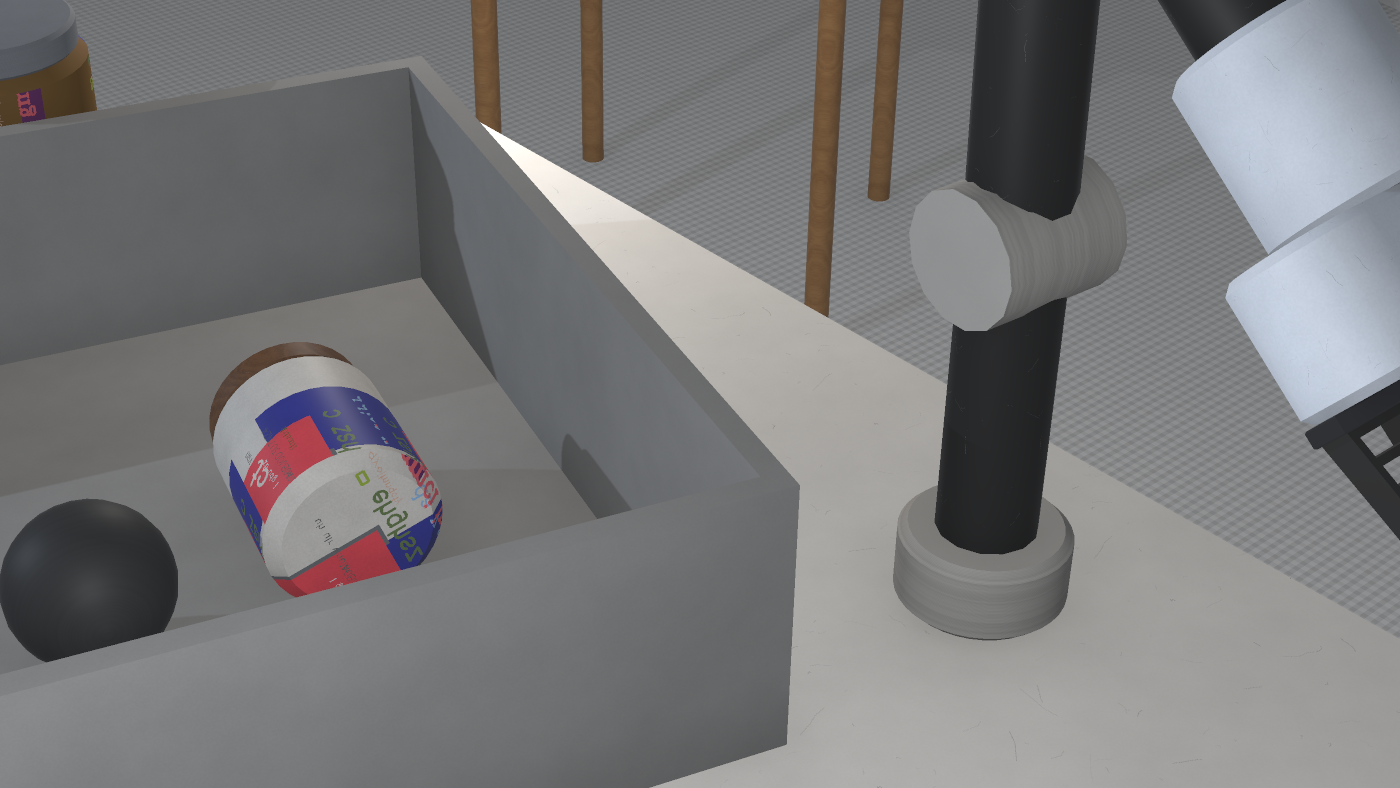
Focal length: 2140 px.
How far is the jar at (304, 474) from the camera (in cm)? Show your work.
Real size ≈ 7.2 cm
Edges: (238, 508), (400, 427)
Size in the image = √((400 - 238)² + (508 - 427)²) = 181 px
Depth = focal length · real size / size in the image = 2140 · 7.2 / 181 = 85.1 cm
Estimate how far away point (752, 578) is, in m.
0.76
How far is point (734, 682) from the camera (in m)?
0.78
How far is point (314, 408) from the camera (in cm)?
85.8
